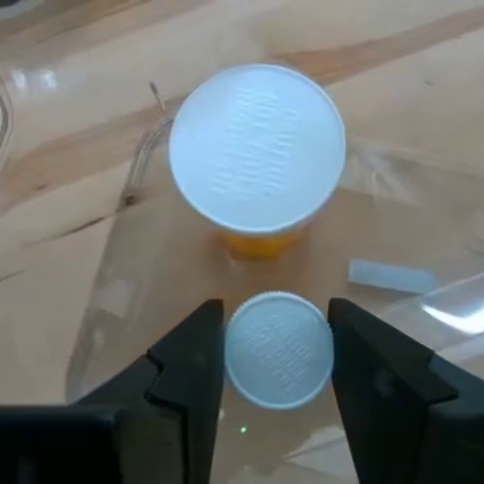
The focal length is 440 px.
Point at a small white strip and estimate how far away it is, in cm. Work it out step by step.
Location: (391, 274)
Opposite edges: (349, 270), (435, 284)
Size in the image = sqrt((435 - 349)^2 + (284 - 270)^2) = 87 px
Real size: about 3.3 cm
Depth = focal length * real size / size in the image = 440 * 3.3 / 87 = 16.7 cm
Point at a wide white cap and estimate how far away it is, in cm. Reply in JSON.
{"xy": [258, 148], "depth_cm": 10.7}
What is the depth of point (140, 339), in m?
0.170
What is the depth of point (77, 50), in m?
0.189
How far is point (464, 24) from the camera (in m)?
0.183
